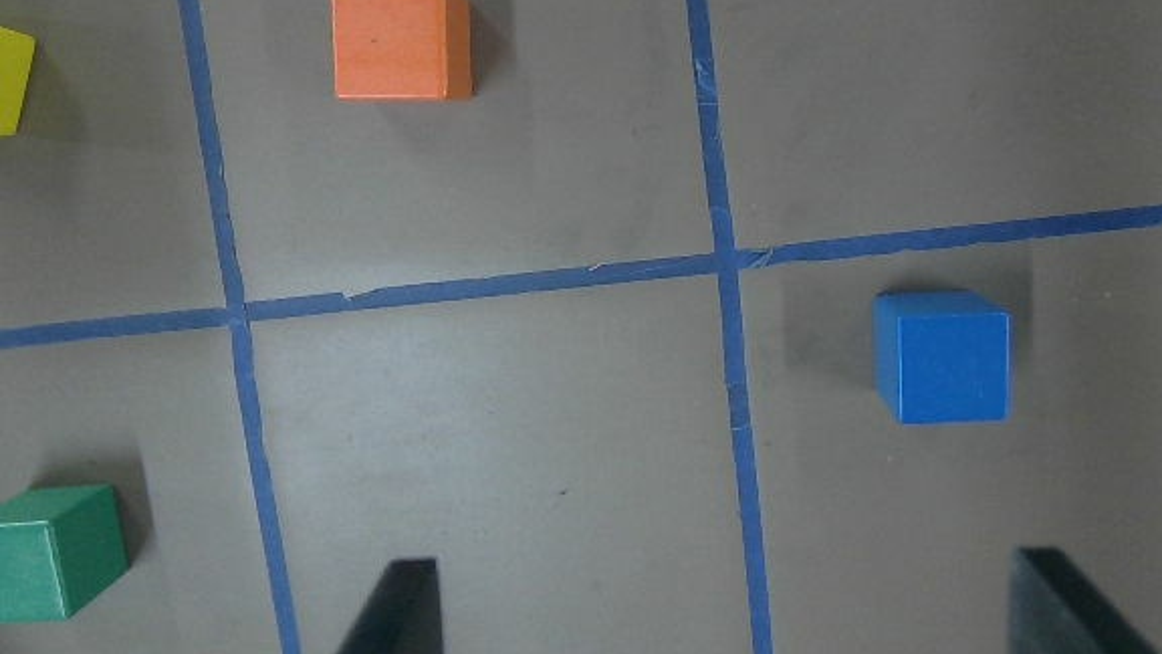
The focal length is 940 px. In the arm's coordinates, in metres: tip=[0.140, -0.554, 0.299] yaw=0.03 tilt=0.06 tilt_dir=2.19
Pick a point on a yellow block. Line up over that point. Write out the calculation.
Yellow block: at (15, 45)
Going straight down, the gripper lands at: (697, 316)
Gap right in the picture ≈ -0.317 m
Gap up in the picture ≈ 0.139 m
Picture right, in the arm's axes = (cos(yaw), sin(yaw)) = (cos(0.03), sin(0.03)) = (1.000, 0.030)
Picture up, in the arm's axes = (-sin(yaw), cos(yaw)) = (-0.030, 1.000)
Move = gap right * picture right + gap up * picture up = -0.317 * (1.000, 0.030) + 0.139 * (-0.030, 1.000) = (-0.321, 0.129) m
New position = tip + move = (0.140, -0.554) + (-0.321, 0.129) = (-0.181, -0.425) m
Distance to move = sqrt((-0.321)^2 + 0.129^2) = 0.346 m
Lined up before the move (within 0.02 m)? 0.346 >= 0.02, so no
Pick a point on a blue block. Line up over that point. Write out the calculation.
Blue block: at (939, 342)
Going straight down, the gripper lands at: (697, 316)
Gap right in the picture ≈ 0.105 m
Gap up in the picture ≈ -0.006 m
Picture right, in the arm's axes = (cos(yaw), sin(yaw)) = (cos(0.03), sin(0.03)) = (1.000, 0.030)
Picture up, in the arm's axes = (-sin(yaw), cos(yaw)) = (-0.030, 1.000)
Move = gap right * picture right + gap up * picture up = 0.105 * (1.000, 0.030) + (-0.006) * (-0.030, 1.000) = (0.105, -0.003) m
New position = tip + move = (0.140, -0.554) + (0.105, -0.003) = (0.245, -0.557) m
Distance to move = sqrt(0.105^2 + (-0.003)^2) = 0.105 m
Lined up before the move (within 0.02 m)? 0.105 >= 0.02, so no
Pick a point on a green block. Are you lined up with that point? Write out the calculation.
Green block: at (61, 533)
Going straight down, the gripper lands at: (697, 316)
Gap right in the picture ≈ -0.302 m
Gap up in the picture ≈ -0.091 m
Picture right, in the arm's axes = (cos(yaw), sin(yaw)) = (cos(0.03), sin(0.03)) = (1.000, 0.030)
Picture up, in the arm's axes = (-sin(yaw), cos(yaw)) = (-0.030, 1.000)
Move = gap right * picture right + gap up * picture up = -0.302 * (1.000, 0.030) + (-0.091) * (-0.030, 1.000) = (-0.299, -0.100) m
New position = tip + move = (0.140, -0.554) + (-0.299, -0.100) = (-0.159, -0.654) m
Distance to move = sqrt((-0.299)^2 + (-0.100)^2) = 0.315 m
Lined up (within 0.02 m)? 0.315 >= 0.02, so no
